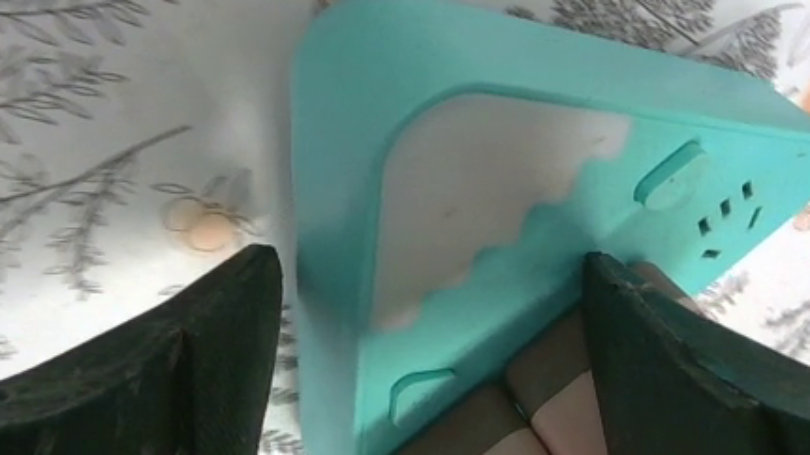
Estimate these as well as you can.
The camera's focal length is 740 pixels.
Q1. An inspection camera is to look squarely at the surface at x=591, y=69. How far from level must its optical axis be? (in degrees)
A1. ~9°.

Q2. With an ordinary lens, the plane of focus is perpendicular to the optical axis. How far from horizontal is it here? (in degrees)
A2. ~40°.

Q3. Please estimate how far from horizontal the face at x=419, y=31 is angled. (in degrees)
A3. ~84°.

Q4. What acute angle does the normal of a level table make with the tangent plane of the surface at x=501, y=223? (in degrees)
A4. ~81°.

